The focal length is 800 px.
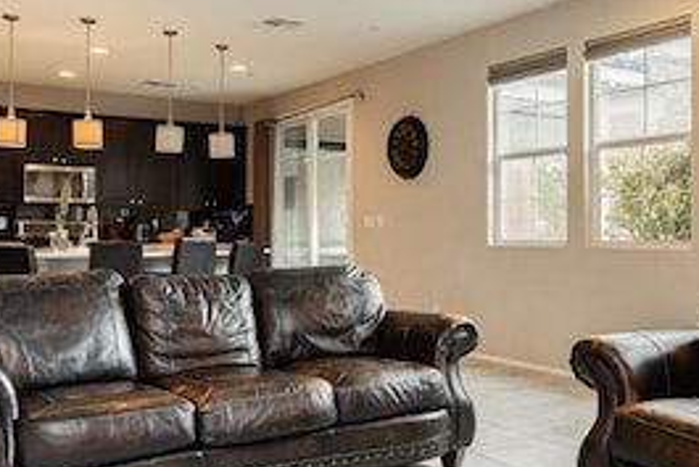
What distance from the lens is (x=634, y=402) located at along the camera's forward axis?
9.09 feet

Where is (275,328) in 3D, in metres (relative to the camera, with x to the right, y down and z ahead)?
(-0.34, 0.44, 3.78)

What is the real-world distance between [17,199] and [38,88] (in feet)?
4.17

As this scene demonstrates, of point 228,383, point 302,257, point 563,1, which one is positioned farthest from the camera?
point 302,257

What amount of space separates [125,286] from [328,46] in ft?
13.2

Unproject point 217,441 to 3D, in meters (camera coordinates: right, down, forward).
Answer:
(-0.47, 0.75, 2.95)

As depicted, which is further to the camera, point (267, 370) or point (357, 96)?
point (357, 96)

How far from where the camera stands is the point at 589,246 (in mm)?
5524

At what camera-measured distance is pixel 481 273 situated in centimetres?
644

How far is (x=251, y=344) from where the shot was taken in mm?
3708

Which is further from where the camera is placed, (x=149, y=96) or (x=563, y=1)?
(x=149, y=96)

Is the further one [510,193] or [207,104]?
[207,104]

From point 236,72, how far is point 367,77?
1.43 metres

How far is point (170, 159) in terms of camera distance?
32.0ft

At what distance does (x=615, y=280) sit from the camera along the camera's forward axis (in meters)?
5.31

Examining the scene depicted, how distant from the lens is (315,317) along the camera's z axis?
12.7ft

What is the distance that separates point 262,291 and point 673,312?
2.64 m

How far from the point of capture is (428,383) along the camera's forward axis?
349 cm

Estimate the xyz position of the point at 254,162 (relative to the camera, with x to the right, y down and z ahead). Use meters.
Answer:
(-1.16, -0.89, 9.98)

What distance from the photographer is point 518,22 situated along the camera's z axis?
19.8ft

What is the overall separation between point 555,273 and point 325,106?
11.7ft

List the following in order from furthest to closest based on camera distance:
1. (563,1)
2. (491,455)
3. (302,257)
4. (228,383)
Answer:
1. (302,257)
2. (563,1)
3. (491,455)
4. (228,383)

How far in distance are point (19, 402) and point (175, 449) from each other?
0.56 metres
